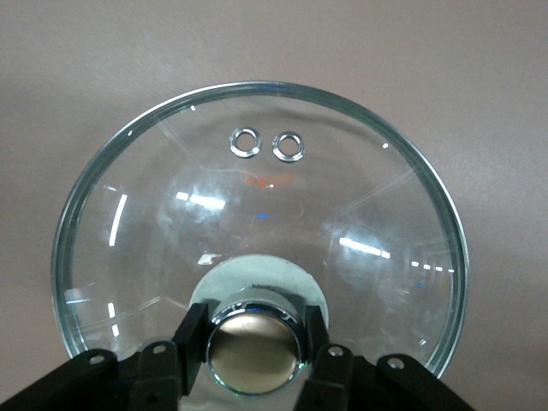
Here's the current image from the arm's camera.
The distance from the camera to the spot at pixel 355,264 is 244 mm.
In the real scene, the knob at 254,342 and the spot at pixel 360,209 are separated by 136 mm, point to point.
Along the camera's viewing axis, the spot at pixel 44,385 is 95 mm out.
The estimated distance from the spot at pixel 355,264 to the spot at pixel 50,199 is 228 mm.
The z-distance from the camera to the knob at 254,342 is 134 mm.
